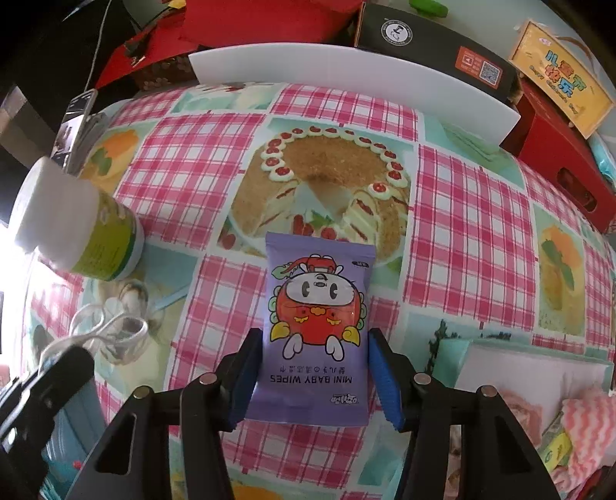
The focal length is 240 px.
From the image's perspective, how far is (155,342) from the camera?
0.122 meters

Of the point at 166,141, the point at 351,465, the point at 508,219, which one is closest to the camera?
the point at 351,465

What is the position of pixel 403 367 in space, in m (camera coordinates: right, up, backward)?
(0.036, -0.038, -0.083)

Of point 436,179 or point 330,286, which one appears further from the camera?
point 436,179

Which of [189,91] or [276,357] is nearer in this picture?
[276,357]

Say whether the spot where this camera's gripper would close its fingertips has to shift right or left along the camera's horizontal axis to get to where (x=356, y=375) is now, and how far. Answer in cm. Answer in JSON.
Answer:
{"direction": "right", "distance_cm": 2.0}

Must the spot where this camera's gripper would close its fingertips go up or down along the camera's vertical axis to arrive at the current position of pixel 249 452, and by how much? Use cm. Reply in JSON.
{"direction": "down", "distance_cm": 6.8}

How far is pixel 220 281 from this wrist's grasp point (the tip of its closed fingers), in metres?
0.063

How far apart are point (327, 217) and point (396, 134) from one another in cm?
9.3

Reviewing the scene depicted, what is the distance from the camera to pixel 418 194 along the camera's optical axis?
14.2 cm

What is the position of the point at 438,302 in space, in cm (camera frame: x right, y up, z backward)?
(7.4, -1.8, -12.5)

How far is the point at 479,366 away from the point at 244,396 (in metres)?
0.133

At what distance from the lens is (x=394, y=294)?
0.415 feet

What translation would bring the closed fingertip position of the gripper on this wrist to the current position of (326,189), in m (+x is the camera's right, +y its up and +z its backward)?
(0.008, 0.088, -0.014)

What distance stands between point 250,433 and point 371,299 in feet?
0.338

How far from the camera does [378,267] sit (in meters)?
0.131

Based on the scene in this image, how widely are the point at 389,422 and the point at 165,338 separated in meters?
0.142

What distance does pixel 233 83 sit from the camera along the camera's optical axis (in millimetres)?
177

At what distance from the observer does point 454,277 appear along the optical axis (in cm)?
12.8

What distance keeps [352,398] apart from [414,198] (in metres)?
0.126

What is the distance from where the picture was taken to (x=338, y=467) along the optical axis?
10.1 centimetres

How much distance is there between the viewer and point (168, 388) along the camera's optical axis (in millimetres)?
114

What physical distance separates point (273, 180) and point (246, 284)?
0.228 ft

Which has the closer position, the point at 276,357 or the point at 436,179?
the point at 276,357

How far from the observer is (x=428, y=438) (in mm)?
48

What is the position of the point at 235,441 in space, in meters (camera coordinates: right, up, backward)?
(-0.044, -0.098, -0.106)

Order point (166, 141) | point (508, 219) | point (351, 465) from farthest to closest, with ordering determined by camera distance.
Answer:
1. point (166, 141)
2. point (508, 219)
3. point (351, 465)
